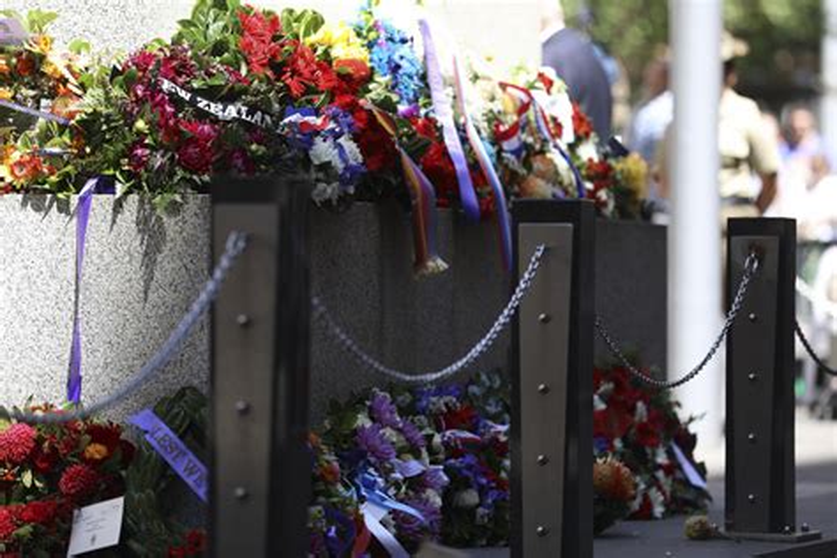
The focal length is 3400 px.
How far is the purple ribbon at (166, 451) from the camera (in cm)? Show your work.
Endpoints: (130, 416), (207, 499)
Real size ≈ 34.9 cm
Apparent size = √((207 − 130)² + (499 − 416)²) = 113 px
Depth = focal length × real size / apparent size = 3400 × 34.9 / 113 = 1050.1 cm
